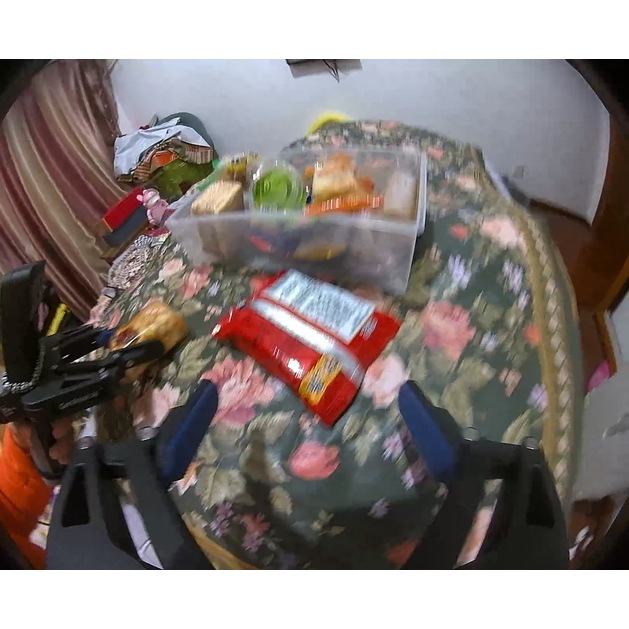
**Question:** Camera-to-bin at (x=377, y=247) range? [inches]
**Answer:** 6.6

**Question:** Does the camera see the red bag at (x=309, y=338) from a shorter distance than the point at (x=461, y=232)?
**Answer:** yep

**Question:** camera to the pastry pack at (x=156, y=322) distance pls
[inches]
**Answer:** 7.2

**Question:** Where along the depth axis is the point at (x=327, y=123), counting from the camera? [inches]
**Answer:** 46.6

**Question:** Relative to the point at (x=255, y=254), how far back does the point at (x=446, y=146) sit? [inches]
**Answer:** 8.9

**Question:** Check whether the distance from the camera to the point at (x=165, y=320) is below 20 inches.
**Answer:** yep

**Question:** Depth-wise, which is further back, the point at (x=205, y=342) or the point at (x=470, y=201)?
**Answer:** point at (x=470, y=201)

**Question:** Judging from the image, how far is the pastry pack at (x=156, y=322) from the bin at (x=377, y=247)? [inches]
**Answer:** 7.6

